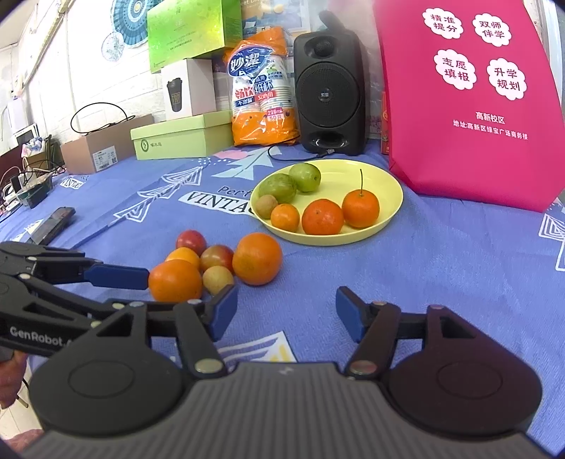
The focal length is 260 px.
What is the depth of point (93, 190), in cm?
48.7
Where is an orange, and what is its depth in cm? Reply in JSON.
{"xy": [257, 255], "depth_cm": 20.2}
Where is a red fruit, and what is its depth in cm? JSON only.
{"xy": [191, 239], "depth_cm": 24.9}
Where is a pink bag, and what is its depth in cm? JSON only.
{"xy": [475, 121], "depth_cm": 26.6}
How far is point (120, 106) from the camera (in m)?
0.797
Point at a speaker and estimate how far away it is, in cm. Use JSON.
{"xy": [328, 58], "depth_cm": 37.8}
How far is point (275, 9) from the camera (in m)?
0.453
